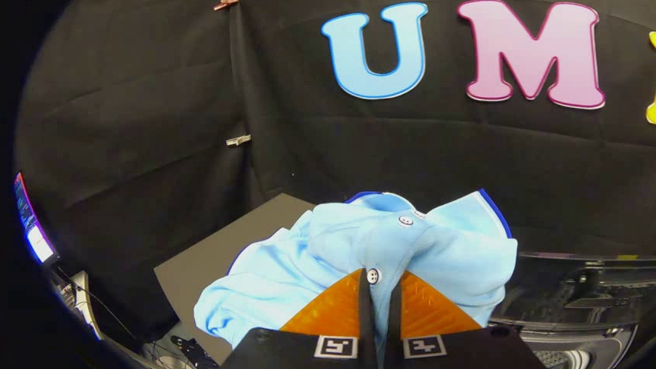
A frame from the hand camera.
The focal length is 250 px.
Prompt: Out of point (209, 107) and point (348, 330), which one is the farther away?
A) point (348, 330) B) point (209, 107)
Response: B

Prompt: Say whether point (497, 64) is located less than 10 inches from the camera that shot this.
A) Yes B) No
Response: B

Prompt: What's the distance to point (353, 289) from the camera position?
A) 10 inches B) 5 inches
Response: B

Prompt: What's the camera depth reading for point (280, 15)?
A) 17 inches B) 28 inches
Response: B

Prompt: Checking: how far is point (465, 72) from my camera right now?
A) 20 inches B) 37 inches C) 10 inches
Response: A

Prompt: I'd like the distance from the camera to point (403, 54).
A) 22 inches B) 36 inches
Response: A

